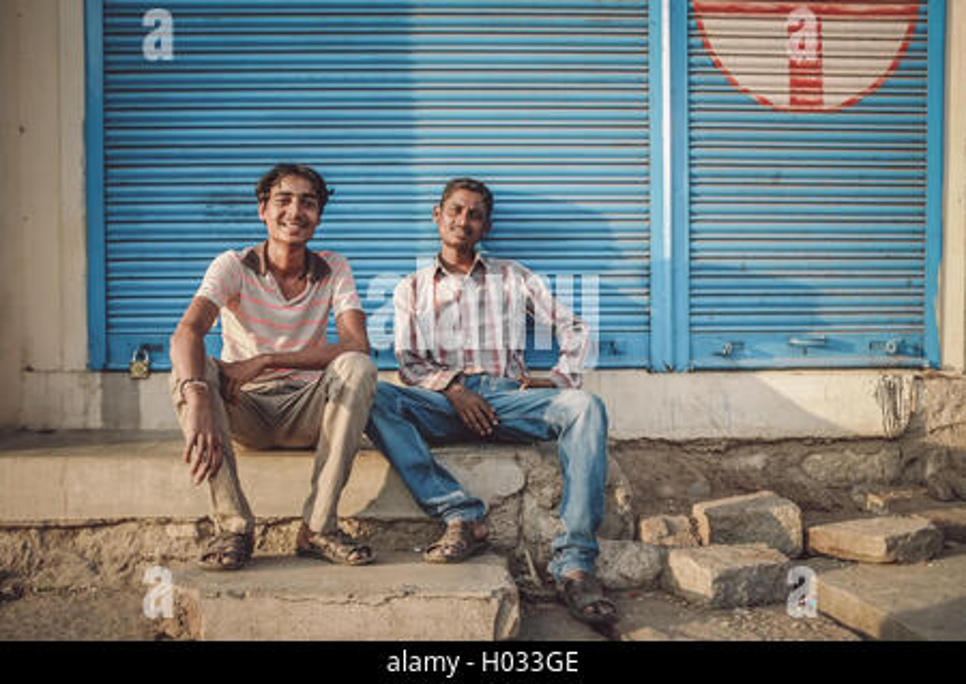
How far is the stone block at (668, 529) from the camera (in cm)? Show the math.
Opposite edges: (637, 532), (696, 532)
Real size: about 27.1 cm
Apparent size = 696 - 637 = 59 px
Focal length: about 700 px
Depth = focal length * real size / apparent size = 700 * 27.1 / 59 = 321.5 cm
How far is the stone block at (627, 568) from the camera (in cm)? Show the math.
Opposite edges: (597, 564), (664, 564)
Real size: about 27.5 cm
Apparent size = 664 - 597 = 67 px
Depth = focal length * real size / apparent size = 700 * 27.5 / 67 = 287.3 cm
